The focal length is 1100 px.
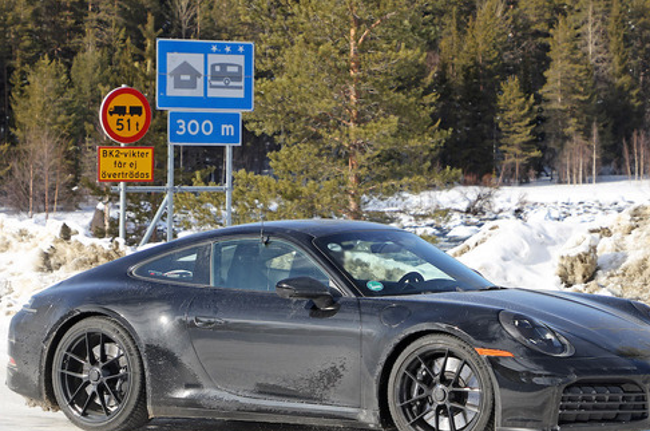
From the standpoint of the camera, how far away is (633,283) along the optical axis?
48.4ft

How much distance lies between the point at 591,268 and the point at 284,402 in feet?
32.0

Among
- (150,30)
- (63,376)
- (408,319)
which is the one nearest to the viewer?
(408,319)

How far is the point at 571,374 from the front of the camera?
5565 mm

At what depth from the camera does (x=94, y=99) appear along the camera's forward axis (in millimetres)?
76307

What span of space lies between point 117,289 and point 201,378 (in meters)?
0.92

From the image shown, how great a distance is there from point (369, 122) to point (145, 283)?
25.2 meters

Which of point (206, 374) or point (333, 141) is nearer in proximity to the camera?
point (206, 374)

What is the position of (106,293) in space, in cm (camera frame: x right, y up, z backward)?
(-139, -50, -708)

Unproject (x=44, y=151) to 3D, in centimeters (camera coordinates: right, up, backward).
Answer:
(-1774, 402, -7057)

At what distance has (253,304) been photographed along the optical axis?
6497 millimetres

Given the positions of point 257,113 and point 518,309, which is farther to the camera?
point 257,113

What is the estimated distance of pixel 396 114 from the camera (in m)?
33.4

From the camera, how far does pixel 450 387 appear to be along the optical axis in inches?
228

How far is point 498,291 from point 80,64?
241ft

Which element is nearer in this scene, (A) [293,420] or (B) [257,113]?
(A) [293,420]

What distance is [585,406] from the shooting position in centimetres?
560

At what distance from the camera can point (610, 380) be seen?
564cm

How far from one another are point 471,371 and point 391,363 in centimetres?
49

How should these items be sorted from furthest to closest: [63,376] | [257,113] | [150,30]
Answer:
[150,30], [257,113], [63,376]

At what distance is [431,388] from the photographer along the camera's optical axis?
5.84 metres

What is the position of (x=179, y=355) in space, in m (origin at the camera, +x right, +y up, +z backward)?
(-0.87, -0.84, -6.66)

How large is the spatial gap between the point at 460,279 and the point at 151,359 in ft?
6.42
